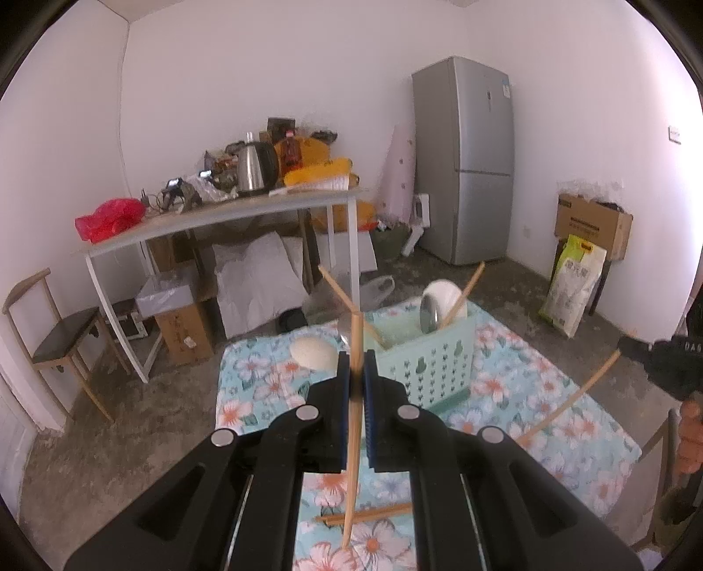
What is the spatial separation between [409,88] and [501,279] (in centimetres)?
175.1

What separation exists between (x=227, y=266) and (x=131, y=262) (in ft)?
4.023

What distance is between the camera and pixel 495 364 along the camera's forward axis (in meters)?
0.415

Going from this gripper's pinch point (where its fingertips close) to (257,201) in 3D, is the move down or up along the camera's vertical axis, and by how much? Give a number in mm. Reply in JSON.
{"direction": "up", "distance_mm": 332}

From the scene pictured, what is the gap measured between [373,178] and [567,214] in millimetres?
1515

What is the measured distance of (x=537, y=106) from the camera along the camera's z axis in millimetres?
1285

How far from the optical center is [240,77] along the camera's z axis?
140.0cm

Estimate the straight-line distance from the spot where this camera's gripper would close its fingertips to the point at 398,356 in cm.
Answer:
16.2

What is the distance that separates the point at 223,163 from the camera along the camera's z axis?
1.345 m

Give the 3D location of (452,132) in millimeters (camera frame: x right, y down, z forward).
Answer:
(692, -1122, 1524)

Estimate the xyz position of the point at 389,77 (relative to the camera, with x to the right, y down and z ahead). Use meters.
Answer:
(0.315, -1.804, 1.673)

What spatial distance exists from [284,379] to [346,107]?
6.790ft

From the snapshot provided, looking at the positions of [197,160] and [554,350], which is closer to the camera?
[554,350]

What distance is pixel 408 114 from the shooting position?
187.9 cm

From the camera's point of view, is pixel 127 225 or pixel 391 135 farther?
pixel 391 135

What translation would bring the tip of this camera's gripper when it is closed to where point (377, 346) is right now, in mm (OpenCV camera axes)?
(32, 28, 201)

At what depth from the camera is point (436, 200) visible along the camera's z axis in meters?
1.936

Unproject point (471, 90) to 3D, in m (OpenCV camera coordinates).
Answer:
(0.819, -1.404, 1.314)

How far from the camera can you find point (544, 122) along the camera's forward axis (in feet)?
4.289

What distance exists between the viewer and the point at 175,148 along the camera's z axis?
4.954 ft

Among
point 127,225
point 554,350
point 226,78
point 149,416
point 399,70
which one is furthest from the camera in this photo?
point 399,70

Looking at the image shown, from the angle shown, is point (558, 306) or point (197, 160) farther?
point (197, 160)

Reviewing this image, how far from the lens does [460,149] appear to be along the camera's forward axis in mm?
1517

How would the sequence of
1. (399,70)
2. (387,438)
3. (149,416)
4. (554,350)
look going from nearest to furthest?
(387,438)
(149,416)
(554,350)
(399,70)

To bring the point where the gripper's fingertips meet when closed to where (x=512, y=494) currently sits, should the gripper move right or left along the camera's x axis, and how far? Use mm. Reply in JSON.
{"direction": "right", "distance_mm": 38}

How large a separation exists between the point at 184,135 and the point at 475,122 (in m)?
2.111

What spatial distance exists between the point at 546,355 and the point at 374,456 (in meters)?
1.398
